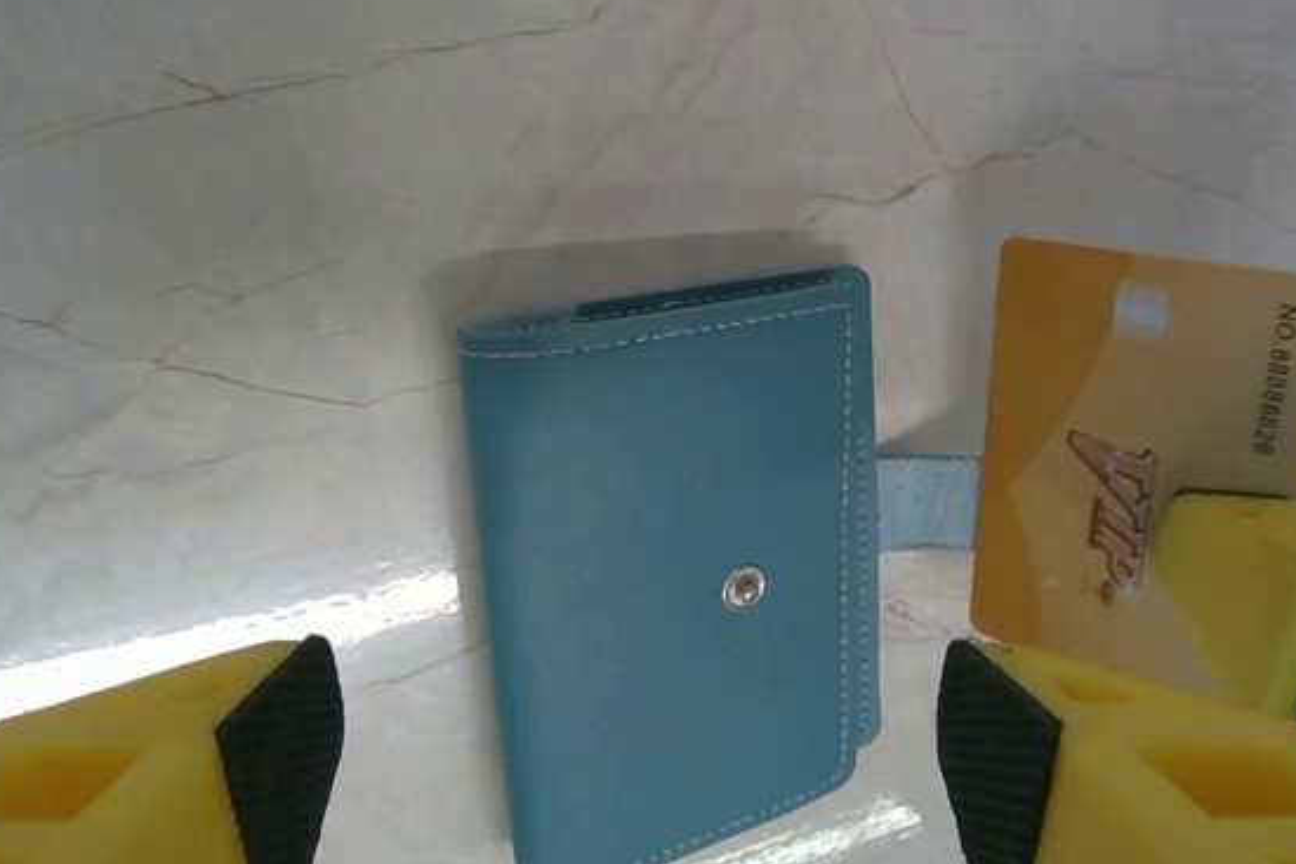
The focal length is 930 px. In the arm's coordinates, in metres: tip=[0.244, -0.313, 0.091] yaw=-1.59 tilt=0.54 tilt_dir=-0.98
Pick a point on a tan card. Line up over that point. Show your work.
Tan card: pixel (1151, 375)
Where the gripper would land: (463, 508)
Offset right in the picture ≈ 0.109 m
Offset up in the picture ≈ 0.018 m
Picture right, in the arm's axes = (cos(yaw), sin(yaw)) = (cos(-1.59), sin(-1.59)) = (-0.019, -1.000)
Picture up, in the arm's axes = (-sin(yaw), cos(yaw)) = (1.000, -0.019)
Move = offset right × picture right + offset up × picture up = 0.109 × (-0.019, -1.000) + 0.018 × (1.000, -0.019) = (0.016, -0.109) m
Target = tip + move = (0.244, -0.313) + (0.016, -0.109) = (0.260, -0.422) m
Length of the move = √(0.016² + (-0.109)²) = 0.110 m
Lined up to begin with (within 0.02 m)? 0.110 ≥ 0.02, so no
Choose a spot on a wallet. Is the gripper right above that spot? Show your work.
Wallet: pixel (675, 443)
Where the gripper would land: (463, 508)
Offset right in the picture ≈ 0.034 m
Offset up in the picture ≈ 0.008 m
Picture right, in the arm's axes = (cos(yaw), sin(yaw)) = (cos(-1.59), sin(-1.59)) = (-0.019, -1.000)
Picture up, in the arm's axes = (-sin(yaw), cos(yaw)) = (1.000, -0.019)
Move = offset right × picture right + offset up × picture up = 0.034 × (-0.019, -1.000) + 0.008 × (1.000, -0.019) = (0.007, -0.034) m
Target = tip + move = (0.244, -0.313) + (0.007, -0.034) = (0.251, -0.347) m
Length of the move = √(0.007² + (-0.034)²) = 0.035 m
Lined up (within 0.02 m)? 0.035 ≥ 0.02, so no
